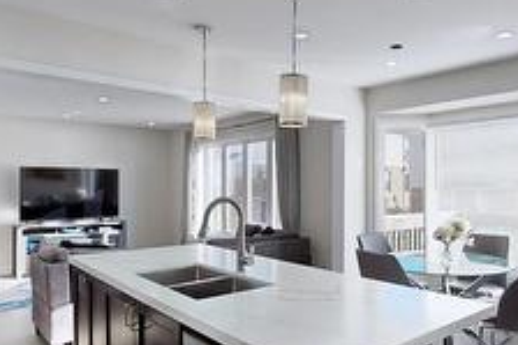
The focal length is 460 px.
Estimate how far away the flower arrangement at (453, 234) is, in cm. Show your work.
Endpoints: (432, 234), (472, 234)
True size ≈ 34.1 cm
Apparent size = 472 - 432 = 40 px
Depth = focal length * true size / apparent size = 460 * 34.1 / 40 = 392.1 cm
